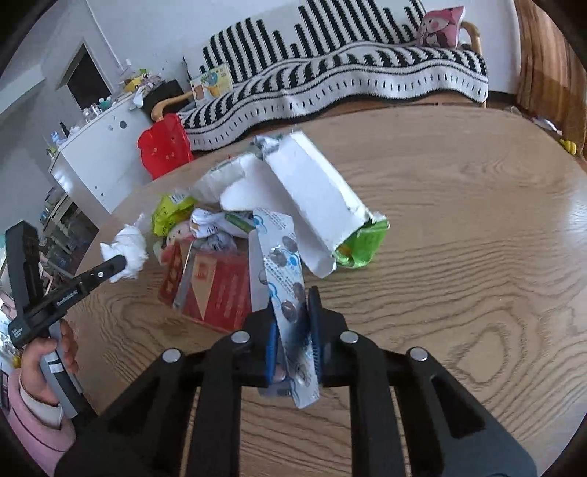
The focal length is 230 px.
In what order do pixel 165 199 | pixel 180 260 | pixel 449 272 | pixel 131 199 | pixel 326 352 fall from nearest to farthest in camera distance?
pixel 326 352
pixel 449 272
pixel 180 260
pixel 165 199
pixel 131 199

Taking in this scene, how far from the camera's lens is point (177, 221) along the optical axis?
263 millimetres

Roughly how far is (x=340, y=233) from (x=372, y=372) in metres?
0.091

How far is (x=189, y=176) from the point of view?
0.419 m

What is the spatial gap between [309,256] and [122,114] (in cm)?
178.5

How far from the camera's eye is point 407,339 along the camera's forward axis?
120 mm

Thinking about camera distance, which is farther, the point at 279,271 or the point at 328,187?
the point at 328,187

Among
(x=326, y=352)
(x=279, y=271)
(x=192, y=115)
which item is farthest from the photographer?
(x=192, y=115)

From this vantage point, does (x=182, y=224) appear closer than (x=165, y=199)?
Yes

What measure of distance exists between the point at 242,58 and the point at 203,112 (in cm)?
55.6

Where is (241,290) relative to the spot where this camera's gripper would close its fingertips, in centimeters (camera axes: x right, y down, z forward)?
(-3.6, -0.5, 1.2)

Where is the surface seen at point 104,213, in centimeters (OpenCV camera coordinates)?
(-121.3, -17.8, 104.9)

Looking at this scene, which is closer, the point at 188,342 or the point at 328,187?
the point at 328,187

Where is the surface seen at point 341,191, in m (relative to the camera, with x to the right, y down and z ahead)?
(0.030, -0.032, 0.140)

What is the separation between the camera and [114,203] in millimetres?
1080

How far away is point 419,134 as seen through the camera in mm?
246

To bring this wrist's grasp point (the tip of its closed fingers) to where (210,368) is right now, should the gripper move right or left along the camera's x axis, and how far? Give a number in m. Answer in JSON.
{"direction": "left", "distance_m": 0.027}

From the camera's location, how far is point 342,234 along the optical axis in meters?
0.135

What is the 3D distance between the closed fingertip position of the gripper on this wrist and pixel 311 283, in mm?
44

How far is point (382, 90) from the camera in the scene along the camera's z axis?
0.657 m

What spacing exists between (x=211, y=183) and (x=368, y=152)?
0.621ft

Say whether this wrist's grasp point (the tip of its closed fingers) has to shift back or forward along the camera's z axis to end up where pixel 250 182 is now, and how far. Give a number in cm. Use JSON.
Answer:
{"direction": "forward", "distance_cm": 5.0}

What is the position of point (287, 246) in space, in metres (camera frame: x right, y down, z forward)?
(-0.003, 0.002, 0.121)

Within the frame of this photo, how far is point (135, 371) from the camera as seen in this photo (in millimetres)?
168

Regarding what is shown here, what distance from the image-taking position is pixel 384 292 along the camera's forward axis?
0.479 ft

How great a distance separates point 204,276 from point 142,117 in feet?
6.025

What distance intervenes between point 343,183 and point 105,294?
407 mm
